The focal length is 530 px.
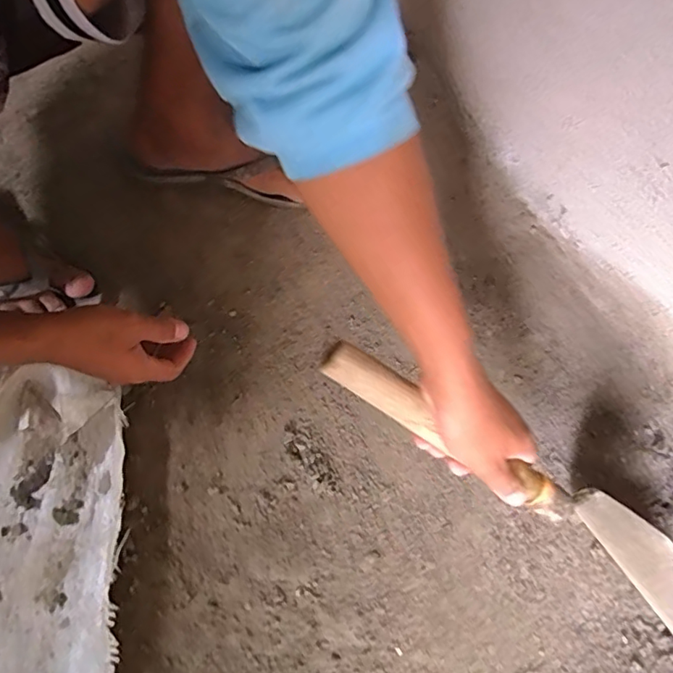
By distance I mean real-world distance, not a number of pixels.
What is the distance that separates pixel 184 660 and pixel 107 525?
14.6cm

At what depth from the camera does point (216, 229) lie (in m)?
0.674

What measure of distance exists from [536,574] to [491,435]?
236 millimetres

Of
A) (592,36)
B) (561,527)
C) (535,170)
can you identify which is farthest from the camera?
(535,170)

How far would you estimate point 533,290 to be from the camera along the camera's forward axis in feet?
2.143

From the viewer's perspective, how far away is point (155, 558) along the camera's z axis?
53.1cm

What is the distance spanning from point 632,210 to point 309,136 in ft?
1.290

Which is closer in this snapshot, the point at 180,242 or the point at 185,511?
the point at 185,511

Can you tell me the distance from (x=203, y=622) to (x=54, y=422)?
0.254 metres

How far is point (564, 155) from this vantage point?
592 millimetres

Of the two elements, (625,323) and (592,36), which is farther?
(625,323)

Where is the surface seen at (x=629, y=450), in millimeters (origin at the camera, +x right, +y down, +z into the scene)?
(318, 124, 600)

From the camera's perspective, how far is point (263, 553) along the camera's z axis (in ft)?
1.769

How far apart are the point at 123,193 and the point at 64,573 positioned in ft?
1.508

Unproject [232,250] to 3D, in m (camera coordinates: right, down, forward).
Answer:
(-0.130, -0.108, 0.661)

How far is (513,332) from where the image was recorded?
63.8 centimetres

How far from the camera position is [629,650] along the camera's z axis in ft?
1.772

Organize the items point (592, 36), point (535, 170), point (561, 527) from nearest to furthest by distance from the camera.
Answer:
point (592, 36) < point (561, 527) < point (535, 170)

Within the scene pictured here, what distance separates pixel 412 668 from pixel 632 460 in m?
0.317

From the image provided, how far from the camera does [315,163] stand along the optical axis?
324 mm

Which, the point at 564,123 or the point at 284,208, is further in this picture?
the point at 284,208

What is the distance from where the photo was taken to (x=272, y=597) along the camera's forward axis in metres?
0.528

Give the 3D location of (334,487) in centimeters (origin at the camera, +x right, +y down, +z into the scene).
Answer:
(-0.3, 15.8, 56.6)
